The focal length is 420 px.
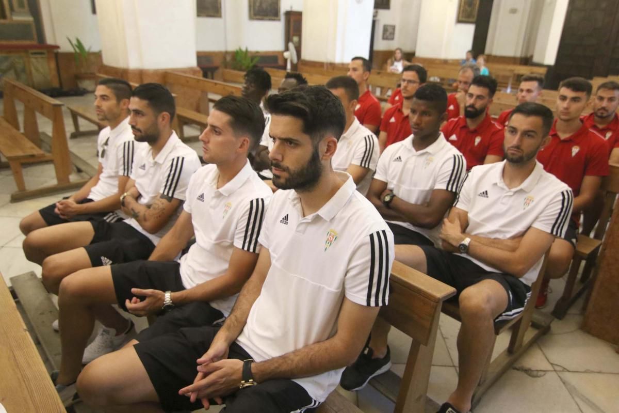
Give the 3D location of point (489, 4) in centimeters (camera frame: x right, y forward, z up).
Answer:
(596, 1405, 669)

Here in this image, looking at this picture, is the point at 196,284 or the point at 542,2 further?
the point at 542,2

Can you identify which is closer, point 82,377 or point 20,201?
point 82,377

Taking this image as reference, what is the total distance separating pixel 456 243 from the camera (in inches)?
85.7

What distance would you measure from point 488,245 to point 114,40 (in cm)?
635

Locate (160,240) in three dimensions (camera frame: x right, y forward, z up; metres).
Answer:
(-0.82, 2.34, -0.19)

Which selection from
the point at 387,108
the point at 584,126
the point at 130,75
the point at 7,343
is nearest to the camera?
the point at 7,343

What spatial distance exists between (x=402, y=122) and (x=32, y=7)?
10.2 metres

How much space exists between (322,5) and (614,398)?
26.9 ft

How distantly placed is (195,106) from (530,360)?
5.97 m

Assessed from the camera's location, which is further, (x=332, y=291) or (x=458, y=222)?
(x=458, y=222)

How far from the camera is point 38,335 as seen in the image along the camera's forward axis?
7.73ft

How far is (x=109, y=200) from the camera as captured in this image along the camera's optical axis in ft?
9.15

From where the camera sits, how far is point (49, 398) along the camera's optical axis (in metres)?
1.16

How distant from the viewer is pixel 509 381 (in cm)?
228

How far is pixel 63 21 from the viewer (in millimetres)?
9961

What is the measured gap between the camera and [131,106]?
2.55m

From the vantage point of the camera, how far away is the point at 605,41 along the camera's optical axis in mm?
10633

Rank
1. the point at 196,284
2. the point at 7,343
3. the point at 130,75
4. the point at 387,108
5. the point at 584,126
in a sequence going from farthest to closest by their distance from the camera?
1. the point at 130,75
2. the point at 387,108
3. the point at 584,126
4. the point at 196,284
5. the point at 7,343

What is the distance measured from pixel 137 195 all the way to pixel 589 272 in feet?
11.1

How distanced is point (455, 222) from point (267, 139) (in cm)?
189

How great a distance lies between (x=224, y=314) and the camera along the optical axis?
6.24ft

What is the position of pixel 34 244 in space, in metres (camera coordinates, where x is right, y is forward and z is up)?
(-1.60, 2.46, -0.22)
